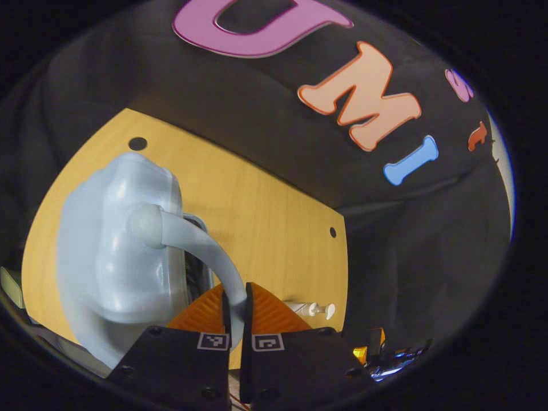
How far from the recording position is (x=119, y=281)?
72 mm

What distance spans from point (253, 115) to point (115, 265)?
1.136 ft

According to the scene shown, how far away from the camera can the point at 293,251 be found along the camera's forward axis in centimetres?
44.9

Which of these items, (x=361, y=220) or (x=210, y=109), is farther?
(x=361, y=220)

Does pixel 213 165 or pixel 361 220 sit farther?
pixel 361 220

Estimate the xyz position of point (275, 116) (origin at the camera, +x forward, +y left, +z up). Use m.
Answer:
(0.315, -0.011, 0.193)

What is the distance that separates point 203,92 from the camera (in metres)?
0.257

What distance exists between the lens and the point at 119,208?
3.40 inches

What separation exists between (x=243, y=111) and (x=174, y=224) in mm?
306

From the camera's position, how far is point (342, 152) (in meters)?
0.393

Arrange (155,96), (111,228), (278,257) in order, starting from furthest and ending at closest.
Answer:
(278,257), (155,96), (111,228)

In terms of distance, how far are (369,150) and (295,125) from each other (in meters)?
0.186

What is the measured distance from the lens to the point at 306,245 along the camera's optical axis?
49.6cm

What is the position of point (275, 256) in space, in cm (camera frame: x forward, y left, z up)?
(40.2, -0.7, -13.2)

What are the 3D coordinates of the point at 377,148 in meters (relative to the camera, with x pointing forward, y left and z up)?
(0.353, -0.242, 0.146)

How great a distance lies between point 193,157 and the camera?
1.181 feet

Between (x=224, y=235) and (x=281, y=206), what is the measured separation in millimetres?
202

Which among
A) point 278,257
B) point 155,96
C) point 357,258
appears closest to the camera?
point 155,96

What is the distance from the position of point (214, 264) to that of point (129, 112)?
17.99 inches

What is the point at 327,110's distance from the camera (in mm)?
281

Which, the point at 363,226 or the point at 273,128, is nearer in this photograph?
the point at 273,128

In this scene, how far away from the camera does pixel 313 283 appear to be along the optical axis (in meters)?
0.453

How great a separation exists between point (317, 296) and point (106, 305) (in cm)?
49.6
